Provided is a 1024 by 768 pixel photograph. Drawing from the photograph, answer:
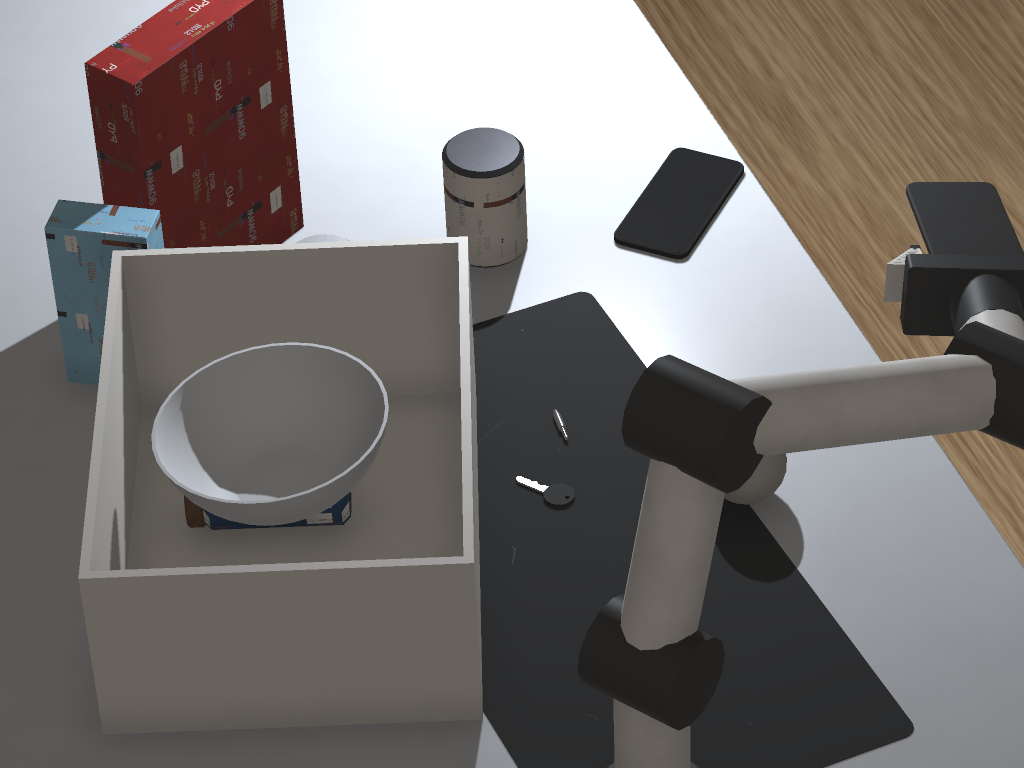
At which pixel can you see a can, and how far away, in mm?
[486, 195], 3154 mm

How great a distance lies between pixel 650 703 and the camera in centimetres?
253.8

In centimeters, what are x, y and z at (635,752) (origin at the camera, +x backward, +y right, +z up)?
(-259.9, 9.1, -27.2)

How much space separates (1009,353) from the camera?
2558 millimetres

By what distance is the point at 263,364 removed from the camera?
292.8 centimetres

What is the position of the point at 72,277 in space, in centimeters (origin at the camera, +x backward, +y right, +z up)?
(-302.8, -37.7, 9.1)

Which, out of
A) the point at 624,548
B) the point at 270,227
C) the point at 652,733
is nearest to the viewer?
the point at 652,733

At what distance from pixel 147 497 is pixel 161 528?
1.65 inches

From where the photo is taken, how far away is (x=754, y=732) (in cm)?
275.9

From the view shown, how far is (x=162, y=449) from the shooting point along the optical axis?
286.0 centimetres

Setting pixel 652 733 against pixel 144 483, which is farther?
pixel 144 483

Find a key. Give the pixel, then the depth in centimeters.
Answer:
[551, 492], 297.3 centimeters

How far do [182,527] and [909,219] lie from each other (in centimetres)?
170.2

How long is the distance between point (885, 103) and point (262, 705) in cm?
207.7

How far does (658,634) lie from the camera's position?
2.53 m

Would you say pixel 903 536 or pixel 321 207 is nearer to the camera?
pixel 903 536

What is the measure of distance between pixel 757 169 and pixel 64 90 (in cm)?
131.5

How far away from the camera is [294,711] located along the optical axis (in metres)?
2.77

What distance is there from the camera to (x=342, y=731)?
277.6cm
